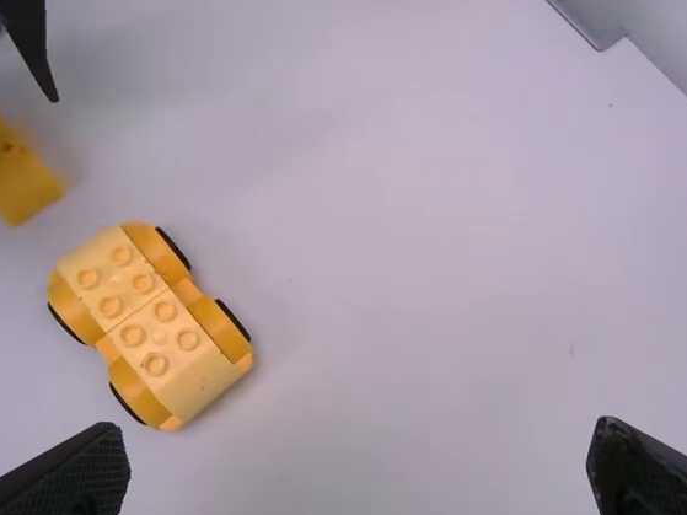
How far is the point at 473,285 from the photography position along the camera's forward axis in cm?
27.1

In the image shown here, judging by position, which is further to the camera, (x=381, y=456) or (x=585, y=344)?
(x=585, y=344)

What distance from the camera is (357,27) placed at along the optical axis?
321 millimetres

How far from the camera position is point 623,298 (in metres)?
0.280

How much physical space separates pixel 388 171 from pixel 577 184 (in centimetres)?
12.2

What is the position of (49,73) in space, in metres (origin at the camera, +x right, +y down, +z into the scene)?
(-0.140, -0.088, 0.232)

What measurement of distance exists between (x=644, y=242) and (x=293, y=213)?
21.8cm

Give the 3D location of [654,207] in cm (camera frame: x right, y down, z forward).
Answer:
(20.0, -3.2, 30.5)

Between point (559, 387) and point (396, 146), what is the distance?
16.7cm

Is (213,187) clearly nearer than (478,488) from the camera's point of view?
No

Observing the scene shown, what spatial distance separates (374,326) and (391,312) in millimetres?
12

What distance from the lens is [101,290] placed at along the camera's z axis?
206 mm

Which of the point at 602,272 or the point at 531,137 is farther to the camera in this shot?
the point at 531,137

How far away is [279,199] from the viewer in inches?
10.76

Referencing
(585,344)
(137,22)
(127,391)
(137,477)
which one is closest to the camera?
(127,391)

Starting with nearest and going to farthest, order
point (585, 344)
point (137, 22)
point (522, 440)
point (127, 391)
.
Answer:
point (127, 391) < point (522, 440) < point (585, 344) < point (137, 22)

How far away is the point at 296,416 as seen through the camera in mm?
237

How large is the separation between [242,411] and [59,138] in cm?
18.1

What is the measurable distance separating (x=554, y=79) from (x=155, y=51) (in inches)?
10.26

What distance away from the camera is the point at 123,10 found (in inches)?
11.90

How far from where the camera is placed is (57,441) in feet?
0.723

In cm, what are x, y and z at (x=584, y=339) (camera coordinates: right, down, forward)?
(13.7, 4.7, 26.8)

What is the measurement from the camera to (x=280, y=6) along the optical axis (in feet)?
1.044
